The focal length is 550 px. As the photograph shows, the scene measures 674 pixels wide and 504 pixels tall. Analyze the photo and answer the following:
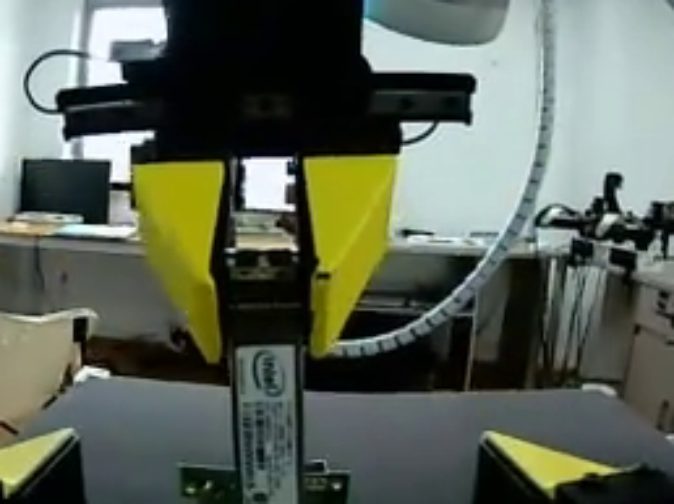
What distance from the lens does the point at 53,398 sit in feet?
4.290

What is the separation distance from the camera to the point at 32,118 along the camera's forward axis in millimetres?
3001

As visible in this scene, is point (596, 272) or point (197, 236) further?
point (596, 272)

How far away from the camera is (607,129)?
302.3 cm

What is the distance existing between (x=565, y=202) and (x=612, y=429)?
9.073 ft

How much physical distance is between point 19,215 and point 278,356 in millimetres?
3324

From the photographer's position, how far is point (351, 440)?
536 mm

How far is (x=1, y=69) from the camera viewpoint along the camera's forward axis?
8.579ft

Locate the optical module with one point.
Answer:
(265, 429)

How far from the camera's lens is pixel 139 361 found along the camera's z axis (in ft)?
9.408

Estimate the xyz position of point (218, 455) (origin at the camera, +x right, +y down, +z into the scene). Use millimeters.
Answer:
(-106, 189, 476)

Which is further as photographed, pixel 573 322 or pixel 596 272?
pixel 573 322

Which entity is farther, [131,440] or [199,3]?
[131,440]

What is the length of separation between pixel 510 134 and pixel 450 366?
134.6 cm

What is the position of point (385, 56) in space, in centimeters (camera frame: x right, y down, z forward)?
(28.9, -110.1, 296.6)

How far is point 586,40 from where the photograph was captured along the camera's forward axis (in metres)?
2.956

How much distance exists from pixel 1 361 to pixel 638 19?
3.726 m

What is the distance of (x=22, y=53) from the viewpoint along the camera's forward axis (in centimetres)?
280.5
